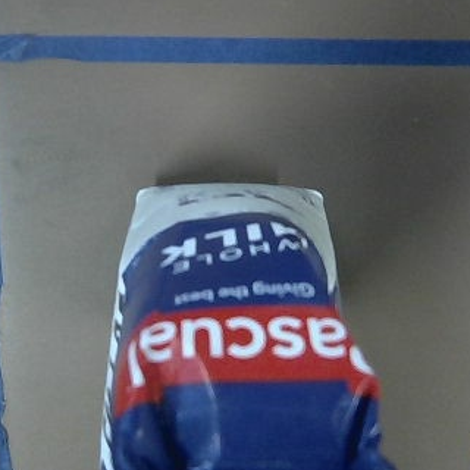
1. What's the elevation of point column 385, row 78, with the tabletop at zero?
0 millimeters
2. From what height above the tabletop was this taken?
280 millimeters
